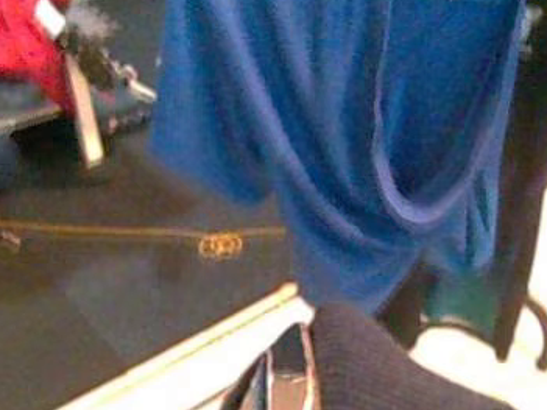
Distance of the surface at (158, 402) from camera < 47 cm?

No

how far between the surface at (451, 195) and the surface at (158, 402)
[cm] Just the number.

64.3

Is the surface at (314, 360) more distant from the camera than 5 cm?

Yes

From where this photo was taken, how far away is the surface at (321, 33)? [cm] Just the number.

61.7

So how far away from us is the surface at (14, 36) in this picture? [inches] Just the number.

55.6

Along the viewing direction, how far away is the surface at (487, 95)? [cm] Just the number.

65.7

